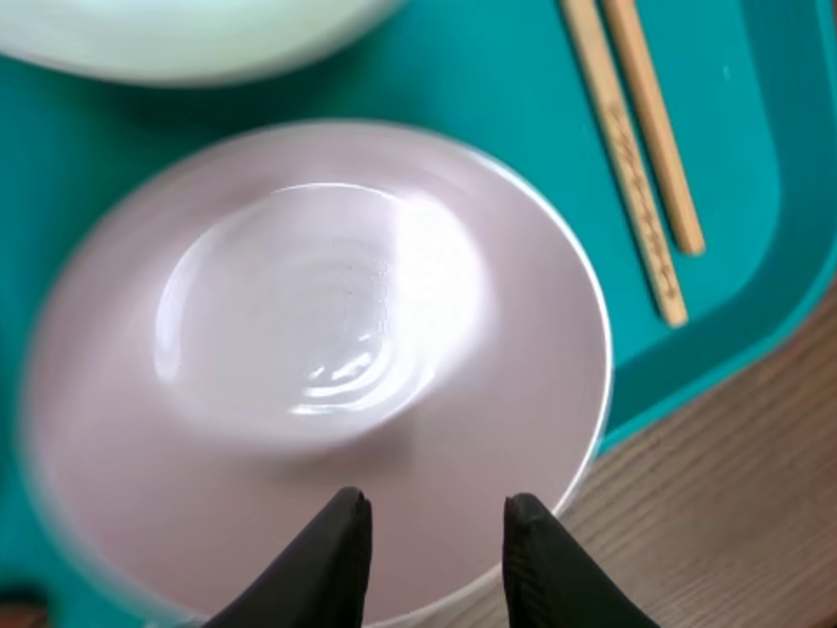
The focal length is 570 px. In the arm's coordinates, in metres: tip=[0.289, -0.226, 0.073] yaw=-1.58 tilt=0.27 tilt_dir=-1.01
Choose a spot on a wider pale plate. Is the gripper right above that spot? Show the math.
Wider pale plate: pixel (326, 306)
Where the gripper would land: (380, 364)
Gap right in the picture ≈ -0.014 m
Gap up in the picture ≈ 0.018 m
Picture right, in the arm's axes = (cos(yaw), sin(yaw)) = (cos(-1.58), sin(-1.58)) = (-0.009, -1.000)
Picture up, in the arm's axes = (-sin(yaw), cos(yaw)) = (1.000, -0.009)
Move = gap right × picture right + gap up × picture up = -0.014 × (-0.009, -1.000) + 0.018 × (1.000, -0.009) = (0.018, 0.014) m
Target = tip + move = (0.289, -0.226) + (0.018, 0.014) = (0.307, -0.212) m
Distance to move = √(0.018² + 0.014²) = 0.023 m
Lined up (within 0.02 m)? 0.023 ≥ 0.02, so no
